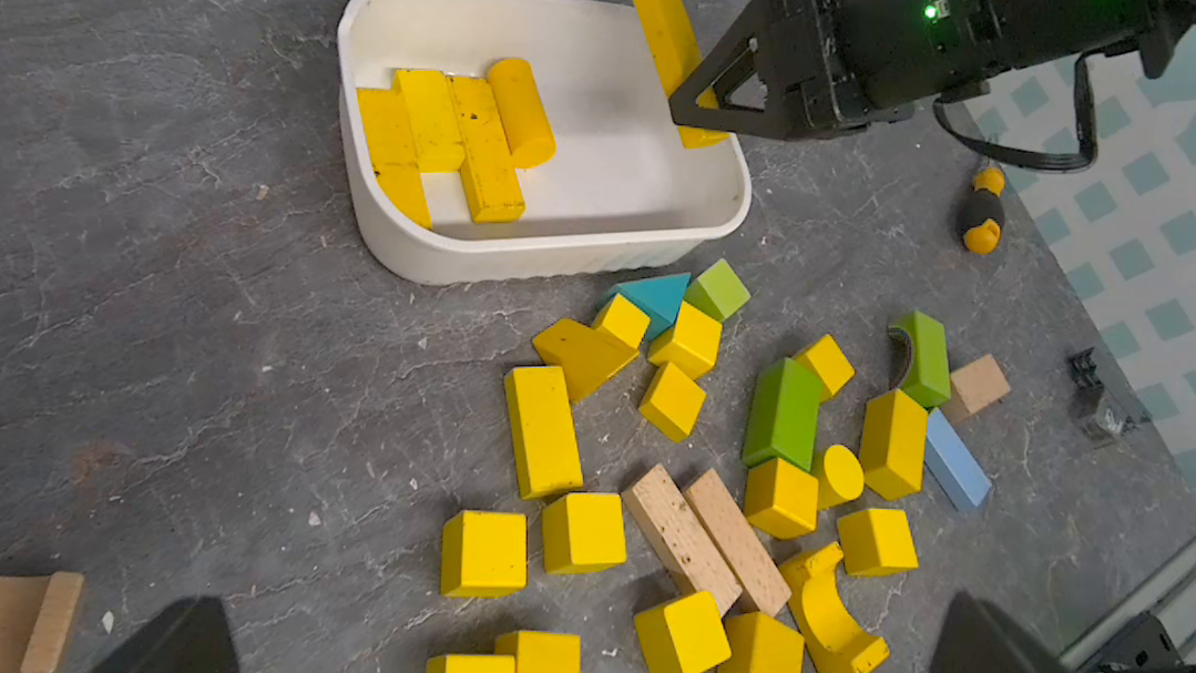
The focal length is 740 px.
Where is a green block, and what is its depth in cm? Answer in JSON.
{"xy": [784, 403], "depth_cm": 44.5}
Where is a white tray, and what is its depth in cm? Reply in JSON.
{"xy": [629, 200], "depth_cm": 50.1}
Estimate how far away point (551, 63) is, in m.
0.485
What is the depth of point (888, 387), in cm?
53.6
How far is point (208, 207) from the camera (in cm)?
37.1
